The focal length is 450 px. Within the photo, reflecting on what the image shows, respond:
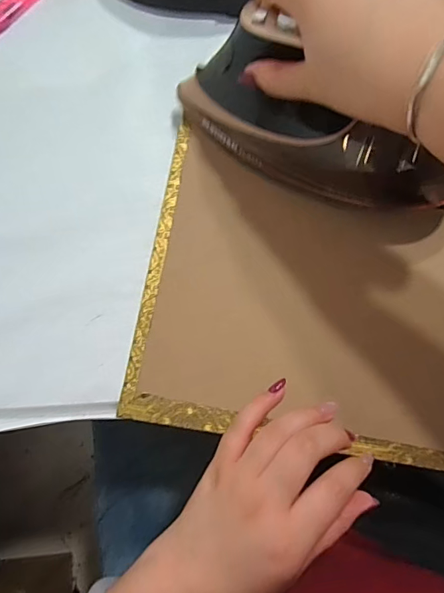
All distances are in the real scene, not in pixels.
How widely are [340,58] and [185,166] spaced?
0.178 metres

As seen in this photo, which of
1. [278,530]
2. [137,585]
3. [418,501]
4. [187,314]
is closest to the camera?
[278,530]

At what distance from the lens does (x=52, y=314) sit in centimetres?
39.9

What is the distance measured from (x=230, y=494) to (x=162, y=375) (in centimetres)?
10.8

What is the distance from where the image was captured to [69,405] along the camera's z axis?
0.376 metres

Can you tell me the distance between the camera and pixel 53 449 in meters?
1.093

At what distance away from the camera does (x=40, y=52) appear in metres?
0.439

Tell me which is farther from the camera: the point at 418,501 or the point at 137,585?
the point at 418,501

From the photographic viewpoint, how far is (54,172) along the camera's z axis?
1.389 ft

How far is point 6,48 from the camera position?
17.07 inches

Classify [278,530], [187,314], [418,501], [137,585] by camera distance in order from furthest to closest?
[418,501], [187,314], [137,585], [278,530]

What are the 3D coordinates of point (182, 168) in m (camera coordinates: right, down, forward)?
(-0.034, -0.114, 0.395)

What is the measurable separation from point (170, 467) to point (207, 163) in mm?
336

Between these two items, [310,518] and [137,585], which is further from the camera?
[137,585]

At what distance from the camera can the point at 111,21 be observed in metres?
0.446

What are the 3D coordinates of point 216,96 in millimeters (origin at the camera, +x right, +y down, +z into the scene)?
(-5, -161, 356)

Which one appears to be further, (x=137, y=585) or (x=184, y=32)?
(x=184, y=32)

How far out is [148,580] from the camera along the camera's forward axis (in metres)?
0.301

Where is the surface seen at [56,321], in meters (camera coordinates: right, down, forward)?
(-0.143, 0.021, 0.397)

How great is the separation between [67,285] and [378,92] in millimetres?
294

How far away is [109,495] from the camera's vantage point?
1.826ft

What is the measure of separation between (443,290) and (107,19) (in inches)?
16.35

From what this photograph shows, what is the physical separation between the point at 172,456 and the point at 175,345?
213 mm
